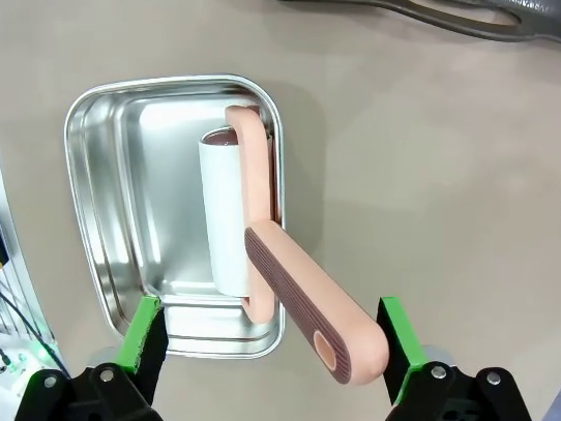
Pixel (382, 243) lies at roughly 27.2cm from the camera.
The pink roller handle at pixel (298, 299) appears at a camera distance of 14.7cm.
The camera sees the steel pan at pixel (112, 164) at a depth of 24.6cm.
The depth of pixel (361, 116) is 23.8cm.
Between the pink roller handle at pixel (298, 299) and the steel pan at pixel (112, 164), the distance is 17.4cm.
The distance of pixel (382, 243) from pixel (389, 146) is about 7.3cm.
